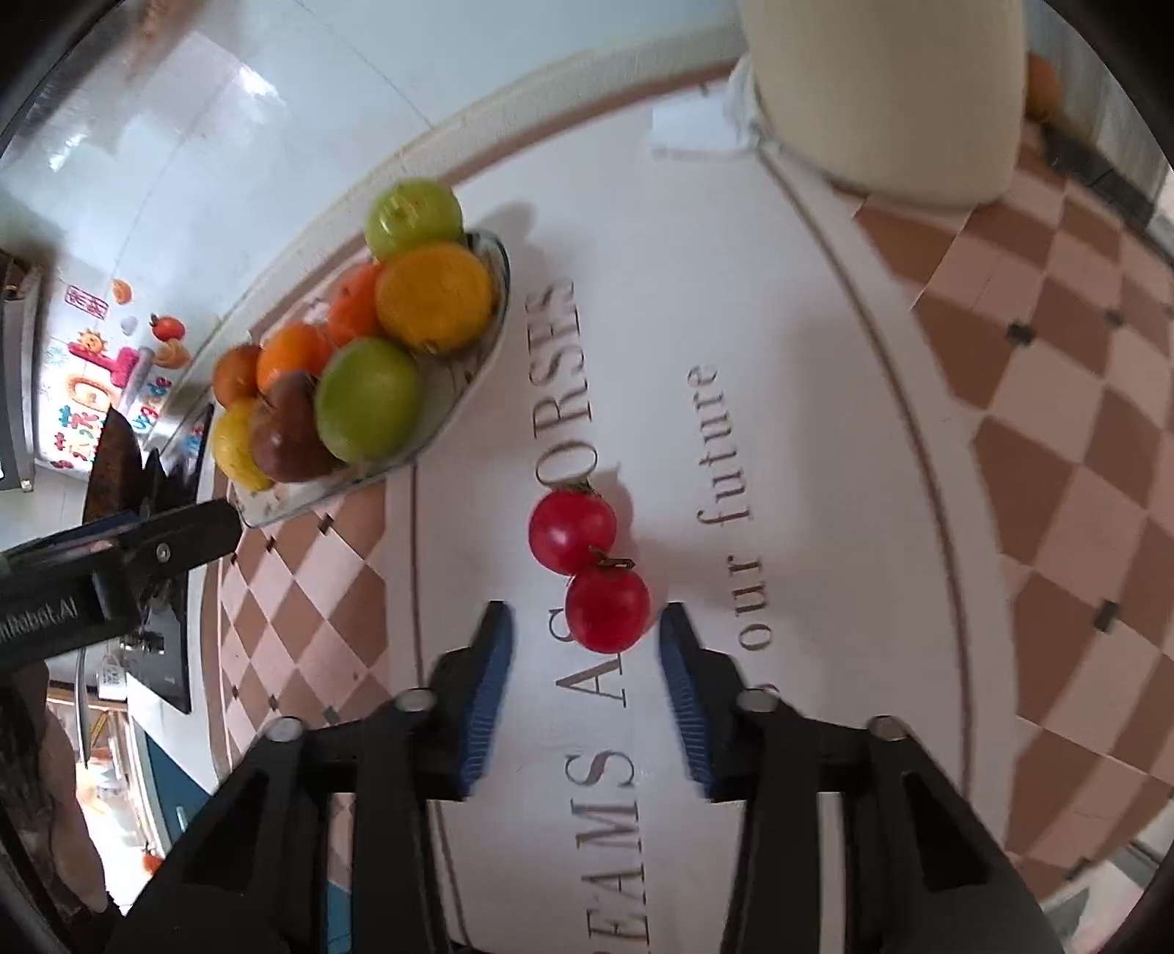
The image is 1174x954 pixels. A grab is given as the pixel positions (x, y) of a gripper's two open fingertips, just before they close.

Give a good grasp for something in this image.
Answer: [[539, 602], [662, 537]]

